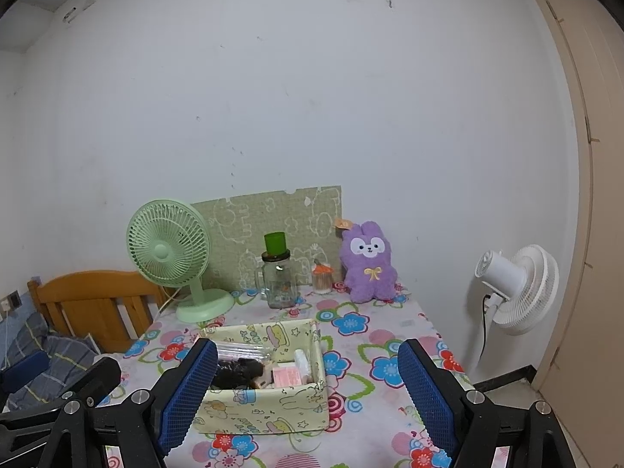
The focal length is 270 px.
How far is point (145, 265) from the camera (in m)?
0.544
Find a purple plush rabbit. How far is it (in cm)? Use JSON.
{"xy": [365, 251], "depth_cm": 66.2}
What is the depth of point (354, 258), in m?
0.665
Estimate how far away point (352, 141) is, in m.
0.657
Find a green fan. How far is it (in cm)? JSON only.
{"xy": [169, 245], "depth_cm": 52.1}
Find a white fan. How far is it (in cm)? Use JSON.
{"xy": [524, 282], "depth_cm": 57.6}
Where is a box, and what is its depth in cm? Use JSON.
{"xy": [295, 408], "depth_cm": 29.1}
